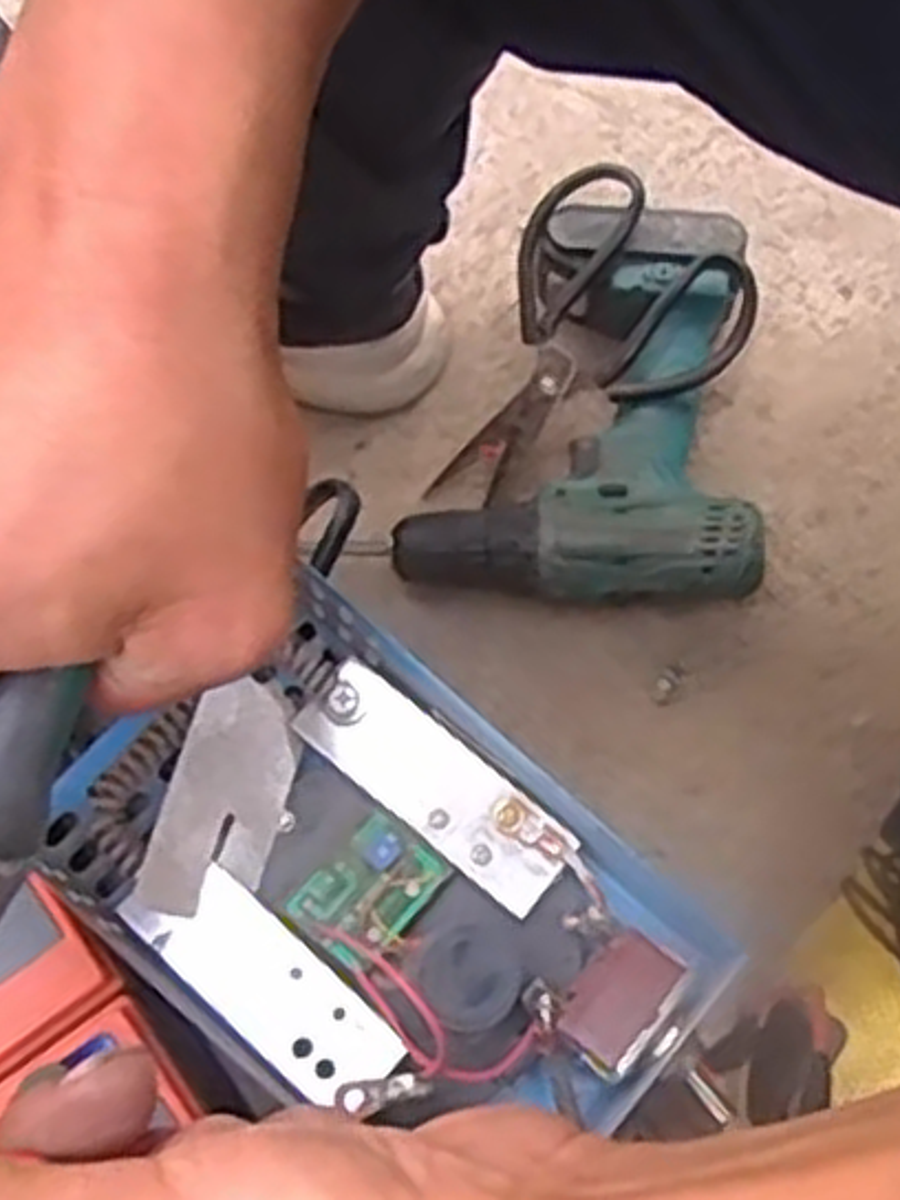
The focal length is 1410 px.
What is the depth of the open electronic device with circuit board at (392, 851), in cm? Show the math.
Edges: (144, 714), (613, 1134)
Physical size across the line of sight ≈ 15.1 cm
Size in the image = sqrt((613 - 144)^2 + (1134 - 714)^2) = 630 px
Depth = focal length * physical size / size in the image = 1410 * 15.1 / 630 = 33.8 cm
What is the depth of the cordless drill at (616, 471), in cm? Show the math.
Edges: (578, 205), (578, 604)
Physical size across the line of sight ≈ 20.5 cm
Size in the image = 604 - 205 = 399 px
Depth = focal length * physical size / size in the image = 1410 * 20.5 / 399 = 72.4 cm
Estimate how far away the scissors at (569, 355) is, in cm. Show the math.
Edges: (617, 163), (487, 505)
Physical size across the line of sight ≈ 19.2 cm
Size in the image = sqrt((617 - 487)^2 + (505 - 163)^2) = 366 px
Depth = focal length * physical size / size in the image = 1410 * 19.2 / 366 = 74.0 cm
